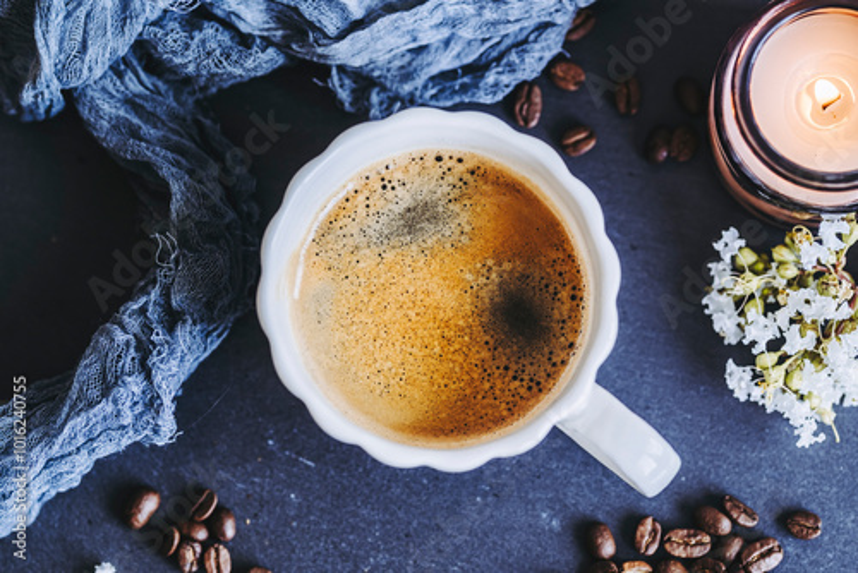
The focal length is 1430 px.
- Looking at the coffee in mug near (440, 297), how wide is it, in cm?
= 7.9
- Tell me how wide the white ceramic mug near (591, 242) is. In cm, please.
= 9.2
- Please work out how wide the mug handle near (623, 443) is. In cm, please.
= 1.5
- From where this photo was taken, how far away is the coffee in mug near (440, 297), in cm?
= 38.9
